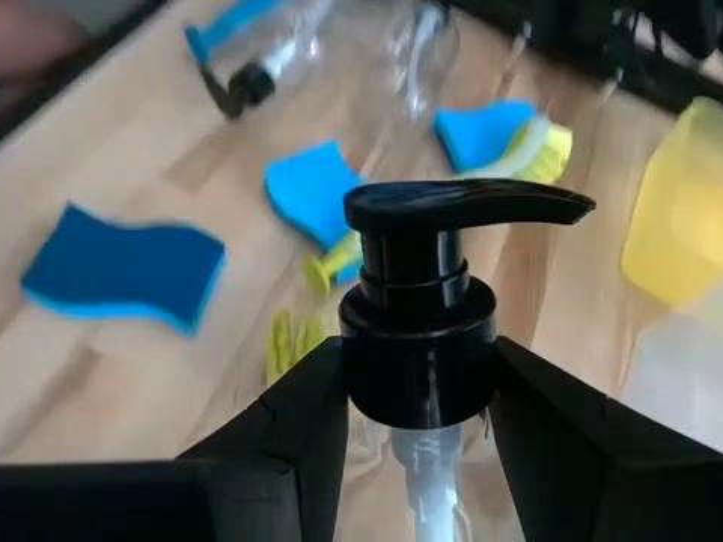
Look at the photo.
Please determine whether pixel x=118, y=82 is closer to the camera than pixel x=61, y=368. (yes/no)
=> No.
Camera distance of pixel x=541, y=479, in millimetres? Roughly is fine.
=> ~75 millimetres.
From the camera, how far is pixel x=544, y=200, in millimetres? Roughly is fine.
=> ~84 millimetres.
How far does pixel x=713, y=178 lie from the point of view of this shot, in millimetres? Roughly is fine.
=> ~471 millimetres.
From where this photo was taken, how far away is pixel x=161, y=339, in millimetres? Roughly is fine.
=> ~308 millimetres.
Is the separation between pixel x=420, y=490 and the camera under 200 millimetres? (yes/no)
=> Yes.
